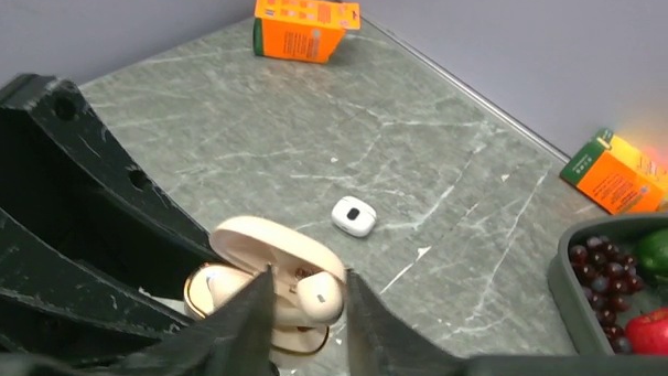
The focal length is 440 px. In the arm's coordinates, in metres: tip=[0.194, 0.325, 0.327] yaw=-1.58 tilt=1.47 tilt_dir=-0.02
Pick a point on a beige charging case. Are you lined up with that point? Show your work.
Beige charging case: at (252, 243)
Spot straight below the gripper: (307, 282)
Gap right in the image ≈ -0.020 m
Gap up in the image ≈ 0.013 m
Image right, in the arm's axes = (cos(yaw), sin(yaw)) = (cos(-1.58), sin(-1.58)) = (-0.009, -1.000)
Image up, in the arm's axes = (-sin(yaw), cos(yaw)) = (1.000, -0.009)
Move = gap right · image right + gap up · image up = -0.020 · (-0.009, -1.000) + 0.013 · (1.000, -0.009) = (0.013, 0.020) m
Target = tip + move = (0.194, 0.325) + (0.013, 0.020) = (0.207, 0.345) m
Length of the move = √(0.013² + 0.020²) = 0.024 m
Lined up (within 0.02 m)? 0.024 ≥ 0.02, so no
